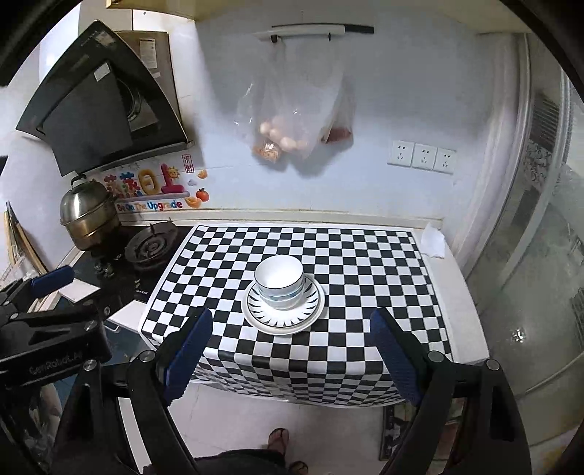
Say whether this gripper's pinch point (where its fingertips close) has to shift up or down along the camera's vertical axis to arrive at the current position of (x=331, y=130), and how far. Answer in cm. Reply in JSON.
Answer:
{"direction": "up", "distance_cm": 37.3}

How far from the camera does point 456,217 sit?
71.0cm

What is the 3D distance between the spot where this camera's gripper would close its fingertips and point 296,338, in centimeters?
39.7

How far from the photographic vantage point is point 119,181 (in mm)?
817

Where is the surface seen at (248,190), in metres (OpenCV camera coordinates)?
(-0.162, -0.210, 0.790)

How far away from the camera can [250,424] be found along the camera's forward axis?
0.876m

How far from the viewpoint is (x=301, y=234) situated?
0.773m

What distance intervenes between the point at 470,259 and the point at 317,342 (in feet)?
2.044

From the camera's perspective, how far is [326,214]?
0.800m

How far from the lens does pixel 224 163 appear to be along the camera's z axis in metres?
0.727

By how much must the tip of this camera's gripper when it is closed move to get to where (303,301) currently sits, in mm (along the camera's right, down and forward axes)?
(24, 91, 403)

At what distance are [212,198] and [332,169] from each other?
0.466 meters

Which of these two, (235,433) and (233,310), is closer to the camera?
(233,310)

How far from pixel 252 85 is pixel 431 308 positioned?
0.746 metres

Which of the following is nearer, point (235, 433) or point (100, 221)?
point (100, 221)

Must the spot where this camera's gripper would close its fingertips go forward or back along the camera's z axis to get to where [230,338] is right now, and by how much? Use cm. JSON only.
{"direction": "forward", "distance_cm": 36.1}

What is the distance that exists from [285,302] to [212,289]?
0.247 meters

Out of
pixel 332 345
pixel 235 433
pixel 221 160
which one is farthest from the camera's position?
pixel 235 433

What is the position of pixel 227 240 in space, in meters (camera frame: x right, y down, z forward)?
(-0.231, -0.027, 0.770)

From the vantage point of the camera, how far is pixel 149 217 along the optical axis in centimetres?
92.9

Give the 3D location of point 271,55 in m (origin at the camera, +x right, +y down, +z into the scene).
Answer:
(-0.059, -0.526, 0.450)

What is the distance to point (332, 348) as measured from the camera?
18.23 inches

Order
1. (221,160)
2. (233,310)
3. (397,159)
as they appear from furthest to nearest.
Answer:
(221,160) → (397,159) → (233,310)

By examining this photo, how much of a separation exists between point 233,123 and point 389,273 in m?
0.663

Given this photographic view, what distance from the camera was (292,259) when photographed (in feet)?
1.641

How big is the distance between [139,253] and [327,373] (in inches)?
29.47
